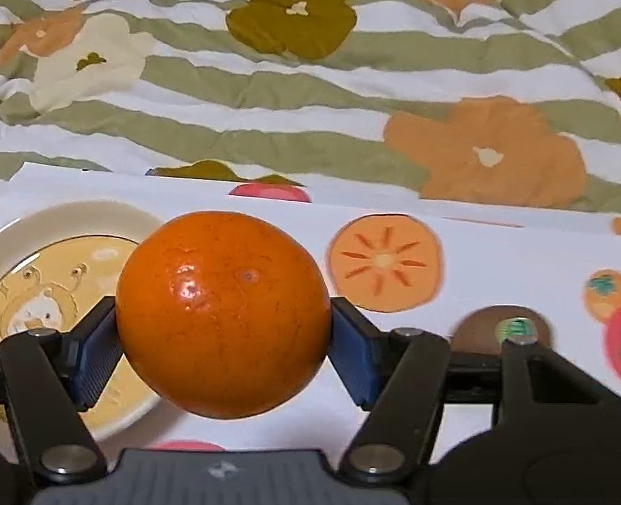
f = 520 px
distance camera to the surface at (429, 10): 82.7 cm.
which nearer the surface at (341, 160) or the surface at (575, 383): The surface at (575, 383).
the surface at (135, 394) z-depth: 29.9 cm.
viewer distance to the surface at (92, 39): 90.2 cm.
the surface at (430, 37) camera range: 78.1 cm.
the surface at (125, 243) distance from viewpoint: 37.3 cm.
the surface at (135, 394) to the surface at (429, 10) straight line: 79.4 cm.
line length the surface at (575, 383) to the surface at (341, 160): 61.7 cm.
